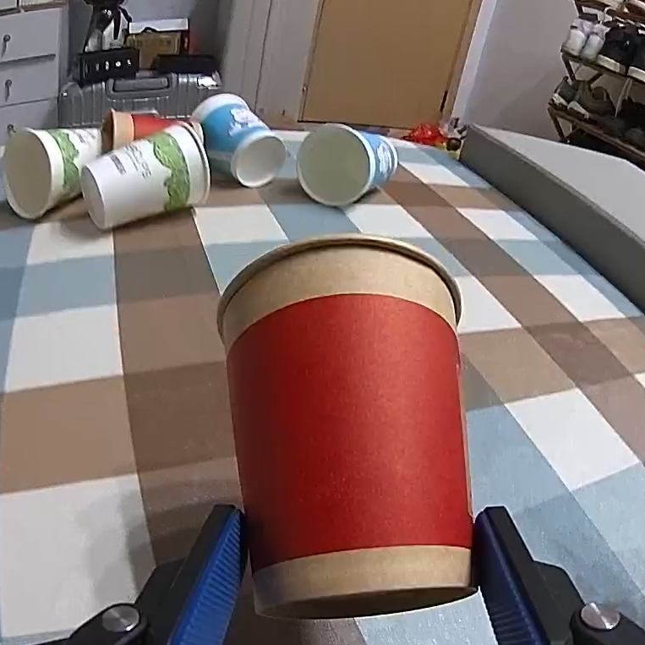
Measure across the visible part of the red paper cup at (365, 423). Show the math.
Physical size ≈ 5.4 cm
Edges: (234, 440), (463, 411)
Size in the image = sqrt((463 - 234)^2 + (440 - 411)^2) = 231 px
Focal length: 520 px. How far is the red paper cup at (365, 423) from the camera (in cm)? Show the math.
Depth = focal length * physical size / size in the image = 520 * 5.4 / 231 = 12.2 cm
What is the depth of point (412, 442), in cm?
10.8
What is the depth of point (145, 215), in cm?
34.3
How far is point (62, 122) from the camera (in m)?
1.145
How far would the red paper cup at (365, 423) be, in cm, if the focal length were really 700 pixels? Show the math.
Depth = focal length * physical size / size in the image = 700 * 5.4 / 231 = 16.4 cm
